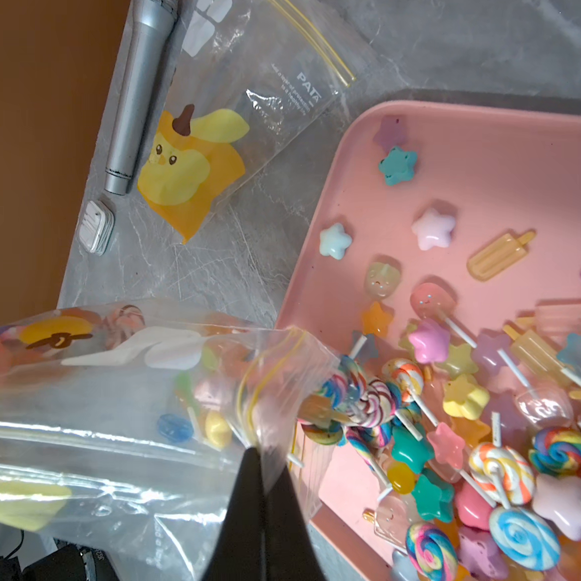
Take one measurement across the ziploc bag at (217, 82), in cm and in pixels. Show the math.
Real span: about 12.3 cm
Opposite edges: (182, 45), (281, 149)
Span in pixels = sqrt((281 - 182)^2 + (149 - 45)^2) = 144 px
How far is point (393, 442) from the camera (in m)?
0.201
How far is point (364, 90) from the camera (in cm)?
25.1
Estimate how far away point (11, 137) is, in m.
0.452
